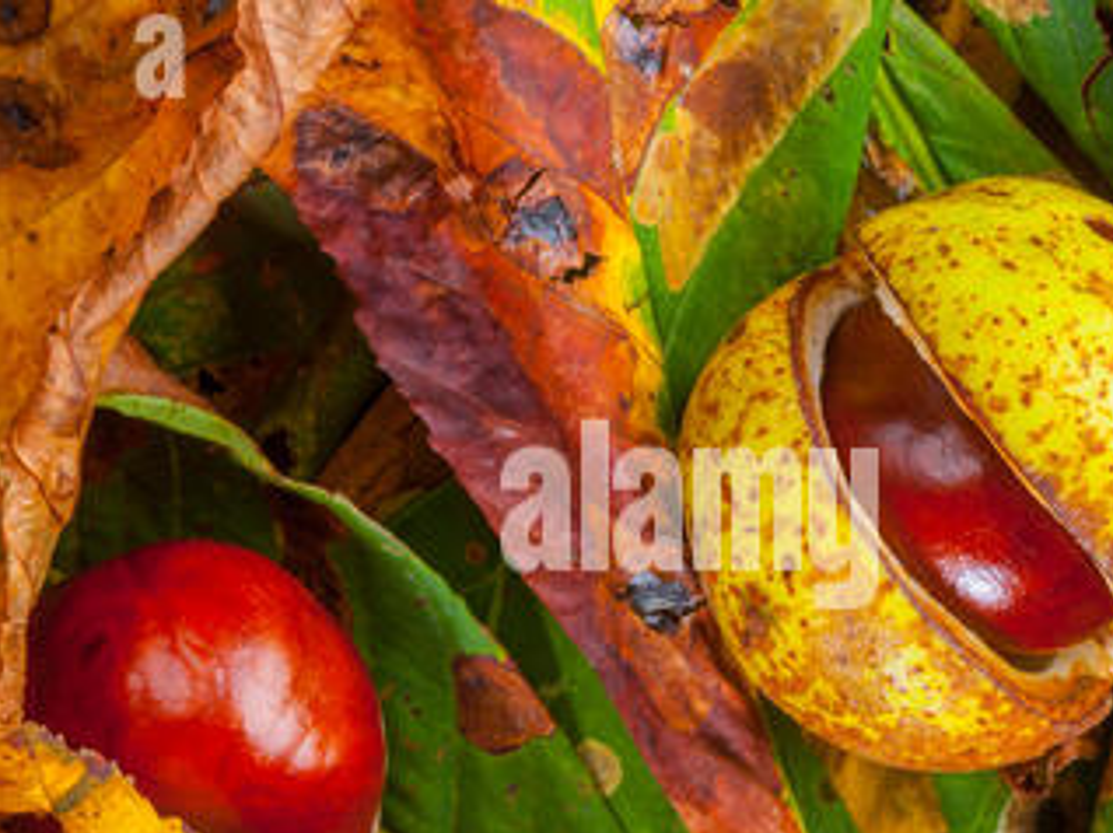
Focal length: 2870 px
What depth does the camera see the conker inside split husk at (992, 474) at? 0.229 m
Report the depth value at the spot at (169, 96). 0.232 m
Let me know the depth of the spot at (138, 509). 0.251 m
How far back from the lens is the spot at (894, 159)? 0.256 m
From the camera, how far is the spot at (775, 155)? 0.244 m
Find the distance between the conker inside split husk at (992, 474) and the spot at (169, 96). 0.073 m
